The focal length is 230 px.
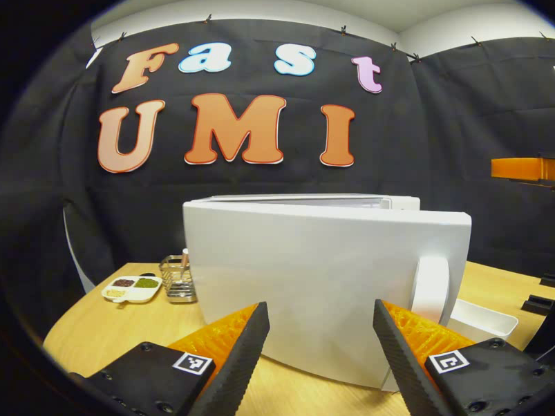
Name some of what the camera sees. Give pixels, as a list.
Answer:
- wire basket (179,278)
- tray (480,319)
- sauce dish (132,289)

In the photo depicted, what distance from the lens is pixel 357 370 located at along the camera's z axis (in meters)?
0.170

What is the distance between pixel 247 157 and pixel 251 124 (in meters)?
0.145

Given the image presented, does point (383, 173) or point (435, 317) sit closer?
point (435, 317)

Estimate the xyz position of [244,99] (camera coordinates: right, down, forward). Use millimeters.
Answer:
(-149, -482, 778)

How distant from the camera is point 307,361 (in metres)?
0.214

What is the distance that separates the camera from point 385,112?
915mm

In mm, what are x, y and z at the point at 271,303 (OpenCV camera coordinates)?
(-10, 117, 221)

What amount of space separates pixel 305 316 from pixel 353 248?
0.337 ft

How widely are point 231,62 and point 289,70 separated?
26.5 centimetres

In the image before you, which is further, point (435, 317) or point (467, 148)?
point (467, 148)

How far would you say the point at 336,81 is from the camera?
85.0 centimetres

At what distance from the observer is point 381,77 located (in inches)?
35.54

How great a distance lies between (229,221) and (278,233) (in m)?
0.066

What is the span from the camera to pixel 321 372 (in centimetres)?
20.5

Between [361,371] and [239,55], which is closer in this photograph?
[361,371]

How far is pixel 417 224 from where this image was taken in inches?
5.04

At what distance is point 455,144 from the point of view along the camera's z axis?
78.7 cm
